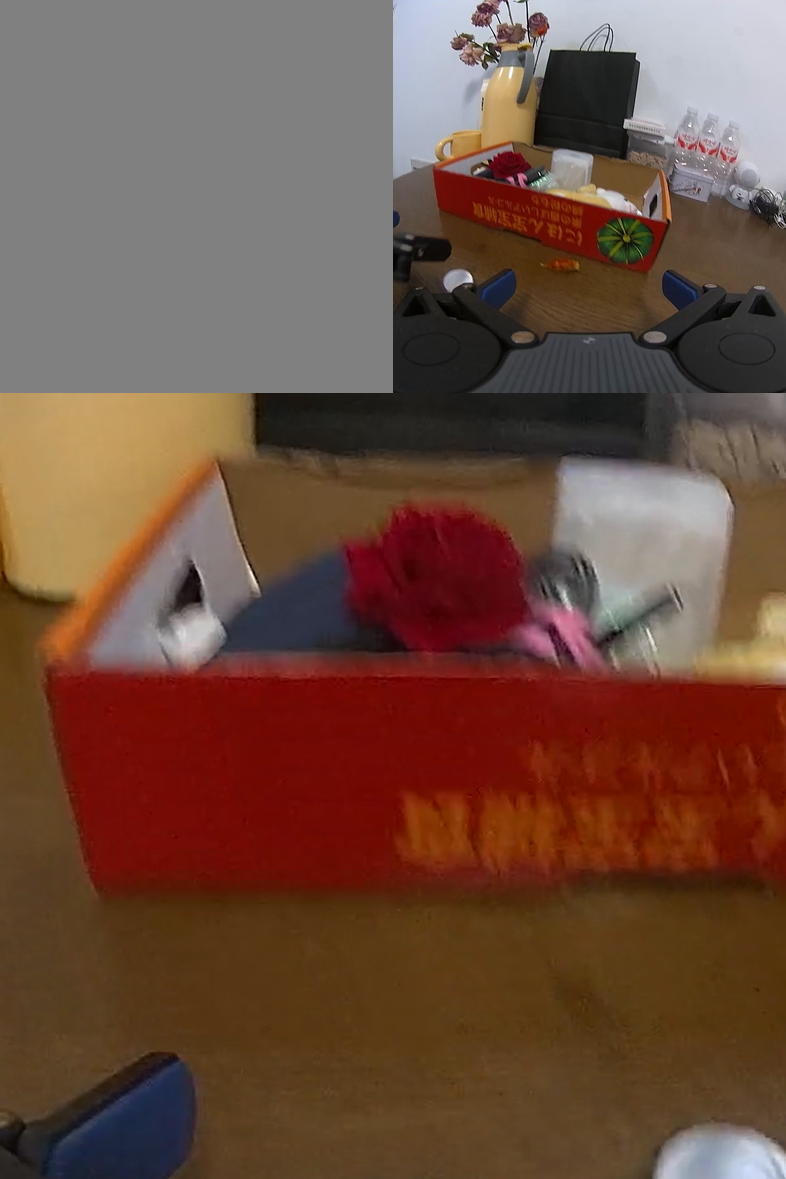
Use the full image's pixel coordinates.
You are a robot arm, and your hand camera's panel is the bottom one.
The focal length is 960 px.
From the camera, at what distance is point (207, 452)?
441mm

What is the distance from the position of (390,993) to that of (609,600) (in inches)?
6.94

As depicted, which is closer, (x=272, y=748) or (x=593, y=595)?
(x=272, y=748)

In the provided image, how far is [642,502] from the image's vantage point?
326 mm

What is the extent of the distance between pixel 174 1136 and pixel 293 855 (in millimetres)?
124

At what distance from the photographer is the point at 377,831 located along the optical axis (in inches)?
9.62

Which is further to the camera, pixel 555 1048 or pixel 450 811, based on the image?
pixel 450 811

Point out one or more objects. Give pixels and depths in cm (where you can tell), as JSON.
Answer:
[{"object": "red cardboard box", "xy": [612, 788], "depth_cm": 23.6}, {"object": "clear plastic container", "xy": [644, 531]}]

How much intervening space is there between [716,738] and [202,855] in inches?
5.30

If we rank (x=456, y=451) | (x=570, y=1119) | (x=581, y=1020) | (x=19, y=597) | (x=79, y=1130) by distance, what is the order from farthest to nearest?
(x=456, y=451)
(x=19, y=597)
(x=581, y=1020)
(x=570, y=1119)
(x=79, y=1130)

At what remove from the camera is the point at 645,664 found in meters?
0.273

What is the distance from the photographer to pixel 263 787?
0.237 meters

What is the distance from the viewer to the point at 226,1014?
222mm

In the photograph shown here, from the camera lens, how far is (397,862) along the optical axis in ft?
0.819

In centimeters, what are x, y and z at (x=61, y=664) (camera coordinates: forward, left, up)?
(22.2, 8.0, 2.9)

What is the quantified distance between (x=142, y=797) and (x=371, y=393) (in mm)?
381

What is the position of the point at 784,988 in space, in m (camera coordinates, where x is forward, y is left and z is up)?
(0.225, -0.098, -0.051)

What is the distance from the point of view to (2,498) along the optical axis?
445 millimetres
